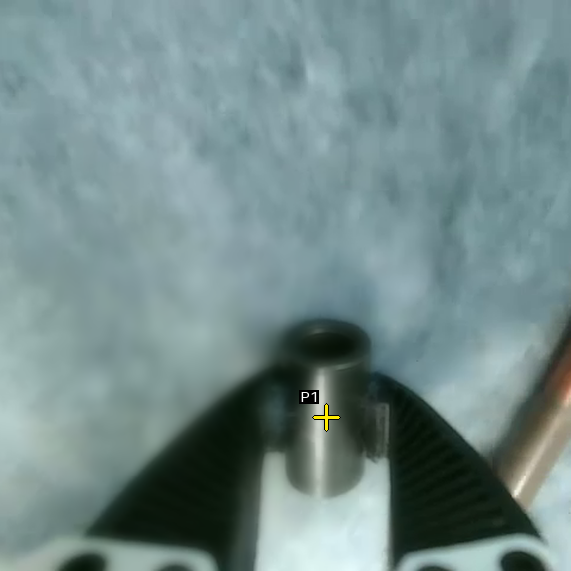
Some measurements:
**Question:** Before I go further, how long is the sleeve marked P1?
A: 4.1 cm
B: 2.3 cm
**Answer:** A

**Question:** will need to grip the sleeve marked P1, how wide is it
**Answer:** 1.7 cm

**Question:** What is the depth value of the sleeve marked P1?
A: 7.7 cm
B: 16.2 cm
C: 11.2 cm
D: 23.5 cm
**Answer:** C

